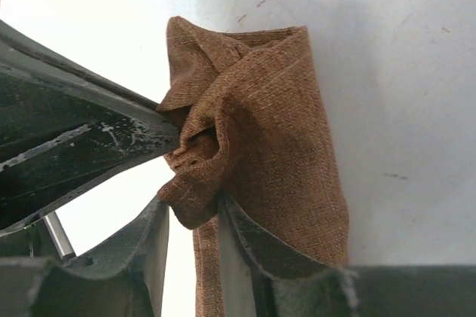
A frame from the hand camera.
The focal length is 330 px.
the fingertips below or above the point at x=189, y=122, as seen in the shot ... Below
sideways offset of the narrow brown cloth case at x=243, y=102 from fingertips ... Right: 18 millimetres
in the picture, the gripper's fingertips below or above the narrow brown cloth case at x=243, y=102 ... Below
